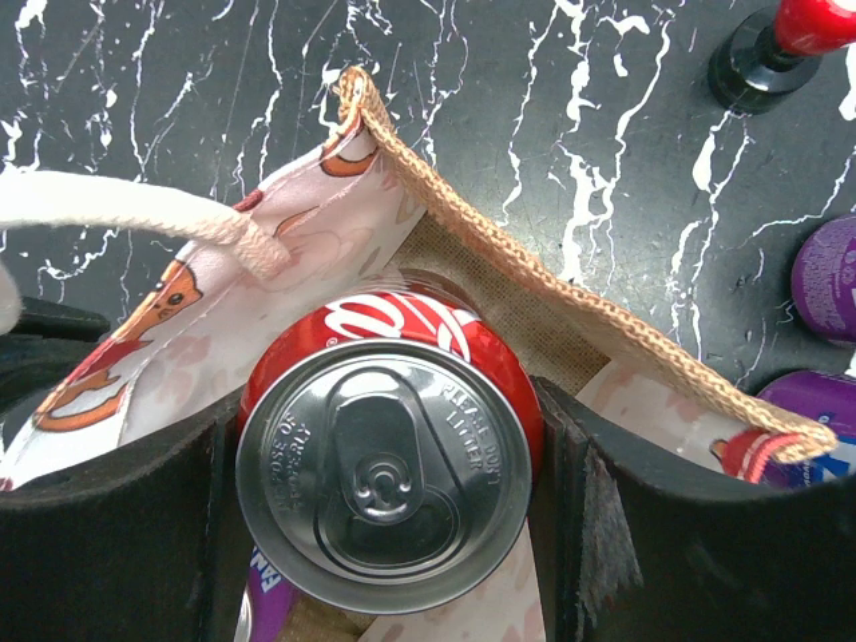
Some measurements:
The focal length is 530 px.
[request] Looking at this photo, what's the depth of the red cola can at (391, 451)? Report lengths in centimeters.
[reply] 9.7 centimeters.
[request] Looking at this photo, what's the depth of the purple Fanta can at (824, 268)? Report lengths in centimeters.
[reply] 22.3 centimeters.
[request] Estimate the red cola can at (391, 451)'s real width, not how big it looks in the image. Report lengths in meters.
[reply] 0.063 meters.
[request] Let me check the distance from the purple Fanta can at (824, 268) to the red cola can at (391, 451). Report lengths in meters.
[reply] 0.222 meters.
